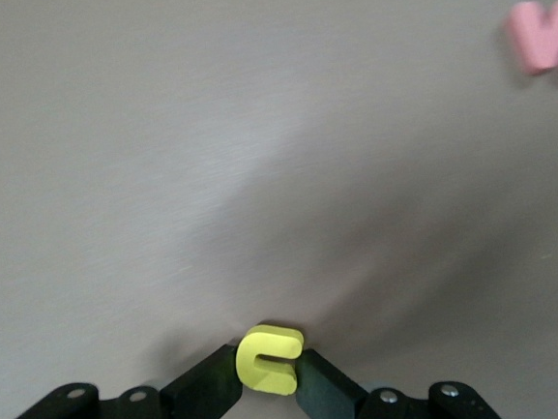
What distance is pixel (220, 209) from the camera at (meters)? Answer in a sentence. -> Pixel (220, 209) is at a depth of 0.156 meters.
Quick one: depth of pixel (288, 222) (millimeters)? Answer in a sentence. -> Looking through the camera, pixel (288, 222) is about 153 millimeters away.
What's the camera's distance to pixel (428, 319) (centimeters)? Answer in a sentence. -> Pixel (428, 319) is at a depth of 14.9 centimeters.
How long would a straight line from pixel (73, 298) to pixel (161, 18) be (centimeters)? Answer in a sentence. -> As the crow flies, pixel (73, 298) to pixel (161, 18) is 12.4 centimeters.
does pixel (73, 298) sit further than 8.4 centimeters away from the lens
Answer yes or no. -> Yes.
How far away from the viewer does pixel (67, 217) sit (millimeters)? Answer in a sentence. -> The range from the camera to pixel (67, 217) is 162 millimeters.
